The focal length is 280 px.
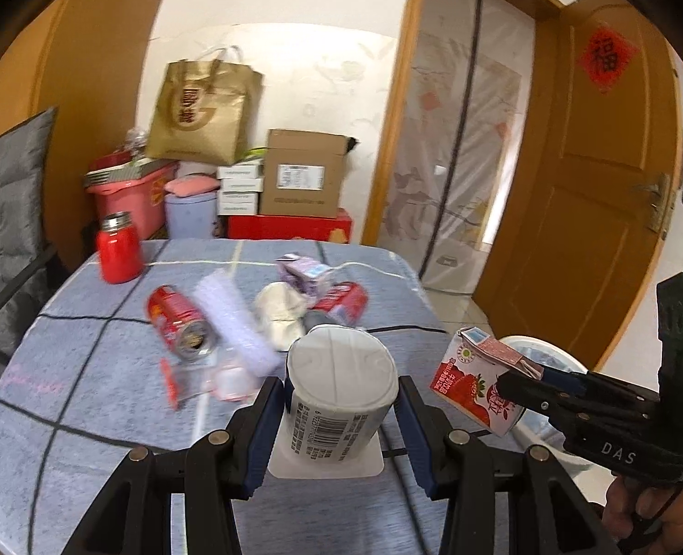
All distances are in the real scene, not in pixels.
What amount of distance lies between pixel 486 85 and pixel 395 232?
976 millimetres

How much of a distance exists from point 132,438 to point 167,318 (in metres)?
0.121

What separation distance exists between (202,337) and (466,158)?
1.436 metres

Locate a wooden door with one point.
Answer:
(595, 180)

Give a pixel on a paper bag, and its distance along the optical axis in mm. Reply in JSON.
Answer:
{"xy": [201, 111], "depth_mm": 603}

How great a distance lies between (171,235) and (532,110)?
1769mm

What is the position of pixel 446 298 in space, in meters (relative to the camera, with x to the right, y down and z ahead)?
(0.618, 0.115, 1.584)

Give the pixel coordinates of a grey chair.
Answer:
(8, 208)

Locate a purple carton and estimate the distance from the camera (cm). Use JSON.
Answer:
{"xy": [304, 272], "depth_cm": 34.7}

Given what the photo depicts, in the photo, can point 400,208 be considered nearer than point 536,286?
No

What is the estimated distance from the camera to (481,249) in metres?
1.526

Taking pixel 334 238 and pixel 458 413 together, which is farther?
pixel 334 238

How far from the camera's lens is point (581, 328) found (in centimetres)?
67.5

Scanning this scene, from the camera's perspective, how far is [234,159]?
2.404 feet

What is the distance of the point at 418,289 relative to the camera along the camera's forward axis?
0.511 metres

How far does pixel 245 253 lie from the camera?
19.12 inches

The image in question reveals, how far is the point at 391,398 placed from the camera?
10.0 centimetres

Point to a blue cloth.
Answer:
(68, 382)

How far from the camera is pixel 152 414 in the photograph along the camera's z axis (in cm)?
18.3

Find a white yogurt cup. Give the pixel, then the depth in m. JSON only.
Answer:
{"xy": [340, 392], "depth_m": 0.098}

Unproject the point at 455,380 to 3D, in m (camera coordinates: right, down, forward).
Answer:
(0.082, 0.072, 0.181)

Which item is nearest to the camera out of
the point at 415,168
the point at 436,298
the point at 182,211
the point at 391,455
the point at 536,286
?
the point at 391,455

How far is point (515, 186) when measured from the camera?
126.6cm
